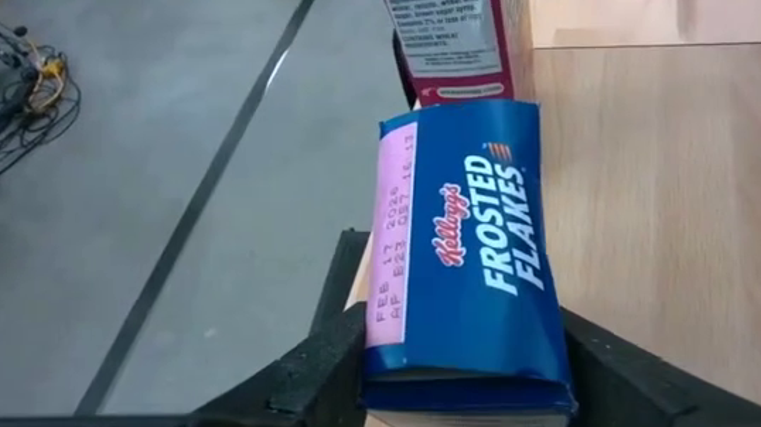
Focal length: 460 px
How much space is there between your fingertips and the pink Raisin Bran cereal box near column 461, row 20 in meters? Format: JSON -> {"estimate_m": 0.108}
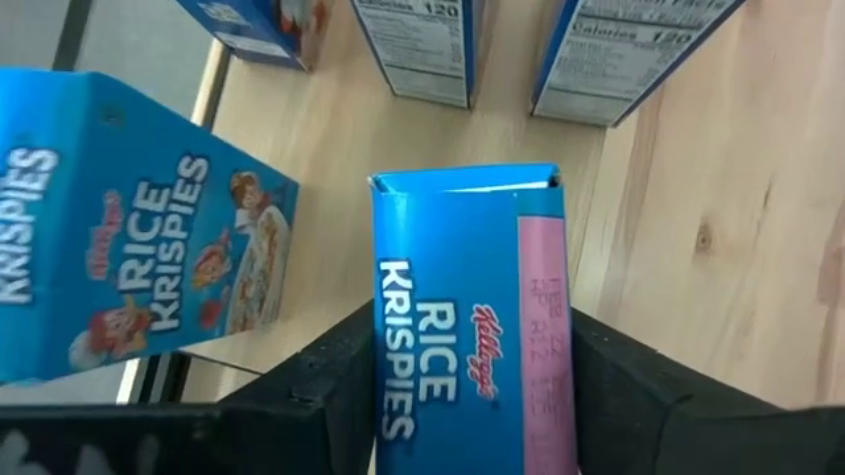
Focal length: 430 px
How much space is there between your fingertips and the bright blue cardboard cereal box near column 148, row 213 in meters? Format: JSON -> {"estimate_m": 0.093}
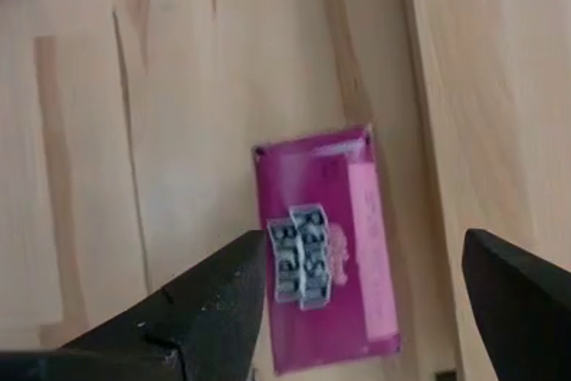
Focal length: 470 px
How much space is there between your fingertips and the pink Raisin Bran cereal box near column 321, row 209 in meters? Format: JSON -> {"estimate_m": 0.037}
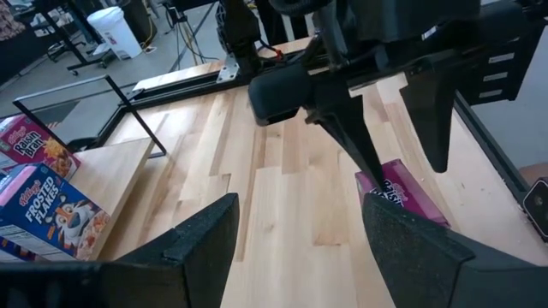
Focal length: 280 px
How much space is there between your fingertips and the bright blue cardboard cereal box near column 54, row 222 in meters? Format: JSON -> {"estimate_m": 0.350}
